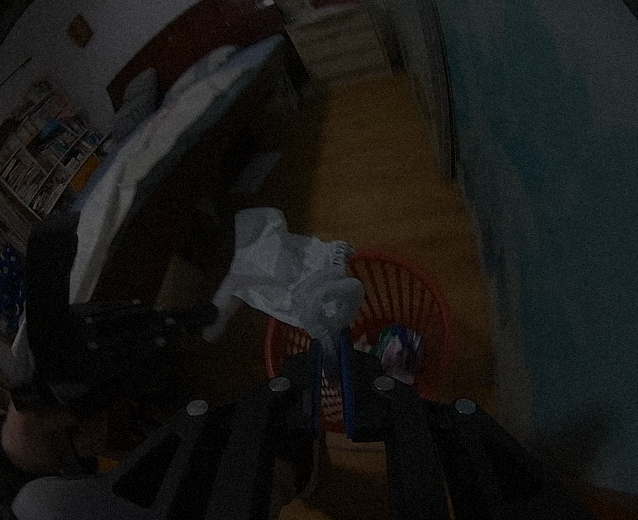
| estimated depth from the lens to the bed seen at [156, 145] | 58.1 centimeters |
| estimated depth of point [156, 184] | 51.6 centimeters |
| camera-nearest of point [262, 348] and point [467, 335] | Point [467, 335] |
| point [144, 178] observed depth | 48.5 centimeters |
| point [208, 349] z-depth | 79.4 centimeters |
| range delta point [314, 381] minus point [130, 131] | -162.5 centimeters |
